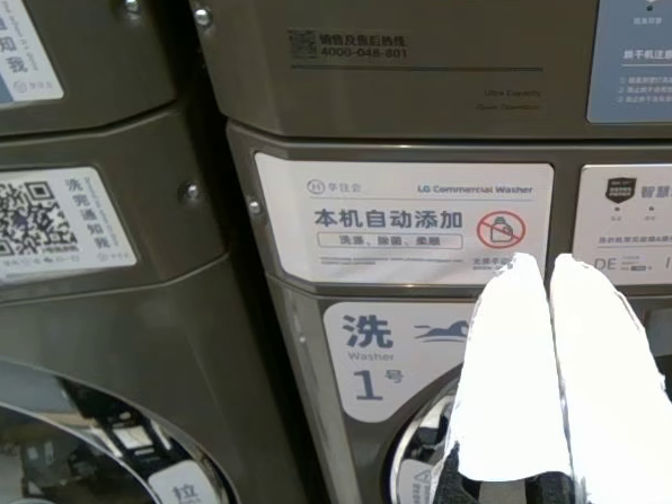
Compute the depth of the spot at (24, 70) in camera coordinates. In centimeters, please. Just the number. 47.6
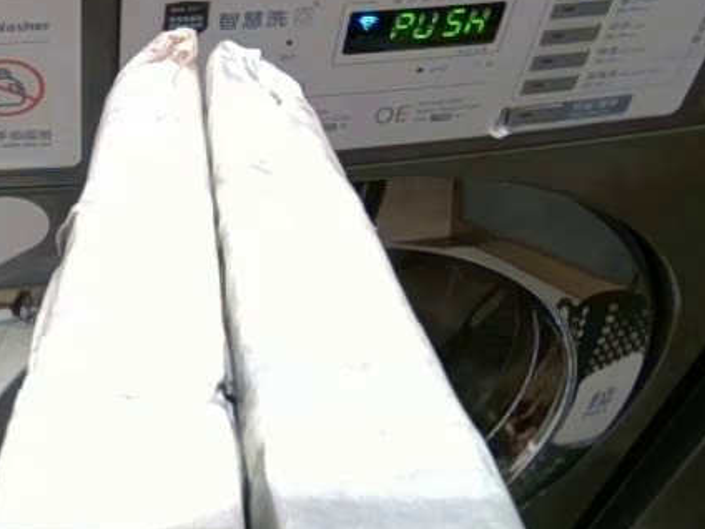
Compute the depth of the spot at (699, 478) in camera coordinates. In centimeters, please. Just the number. 100.7
